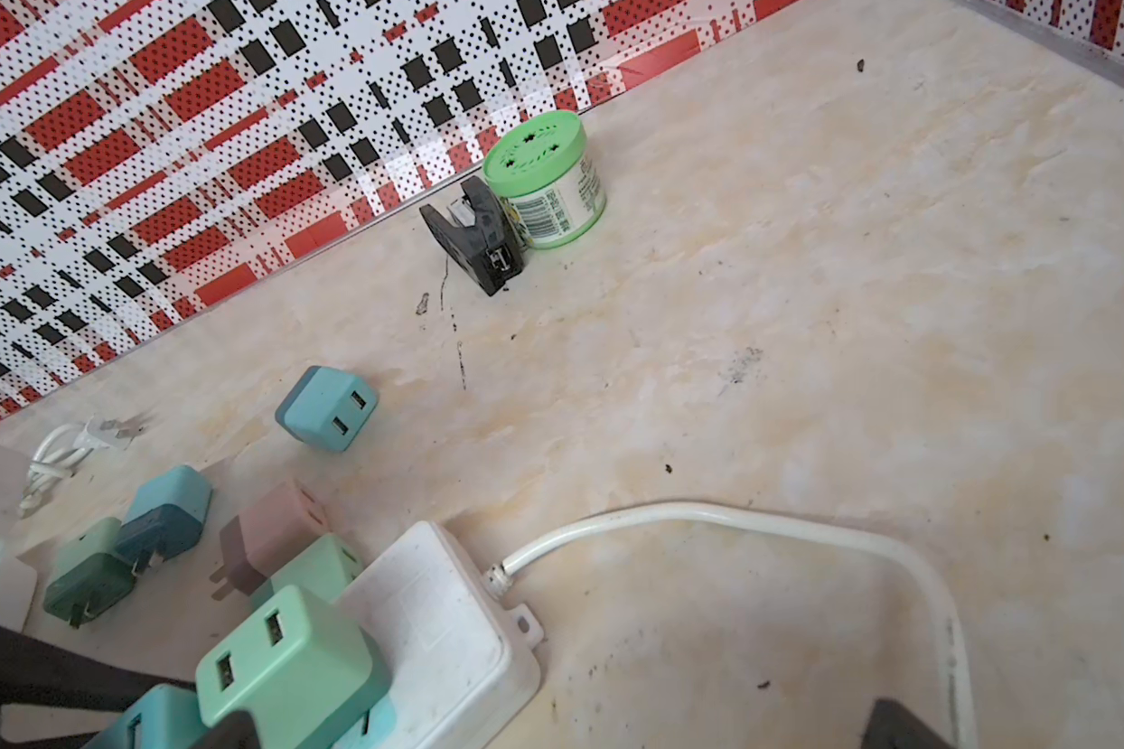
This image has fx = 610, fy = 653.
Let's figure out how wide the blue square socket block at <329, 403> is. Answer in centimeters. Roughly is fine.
about 5 cm

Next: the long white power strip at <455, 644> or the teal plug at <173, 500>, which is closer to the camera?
the long white power strip

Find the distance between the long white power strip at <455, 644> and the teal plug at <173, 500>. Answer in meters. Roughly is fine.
about 0.24 m

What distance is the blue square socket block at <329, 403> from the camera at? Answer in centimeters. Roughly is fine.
about 35 cm

